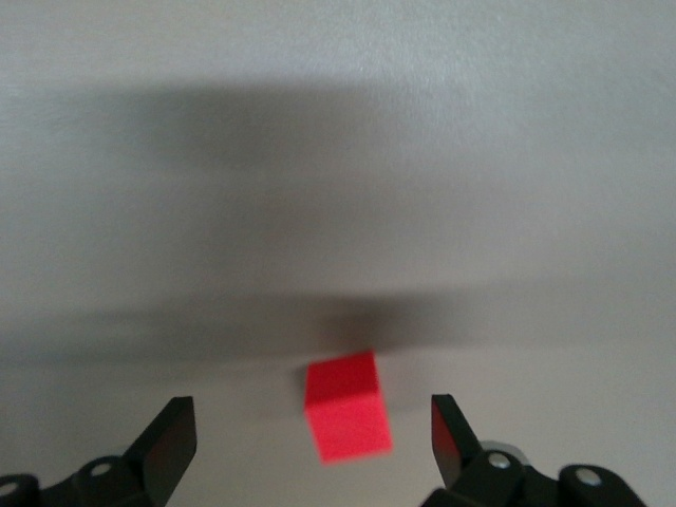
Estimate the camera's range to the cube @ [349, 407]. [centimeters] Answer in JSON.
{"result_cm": 18.4}
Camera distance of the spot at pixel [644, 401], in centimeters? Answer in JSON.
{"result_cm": 22.0}
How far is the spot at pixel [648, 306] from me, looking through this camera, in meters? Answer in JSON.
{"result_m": 0.200}
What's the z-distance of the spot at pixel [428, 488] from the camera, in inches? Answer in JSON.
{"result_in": 9.5}
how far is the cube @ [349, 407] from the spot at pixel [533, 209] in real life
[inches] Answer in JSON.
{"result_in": 4.8}
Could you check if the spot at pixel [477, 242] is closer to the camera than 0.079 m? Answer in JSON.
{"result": false}
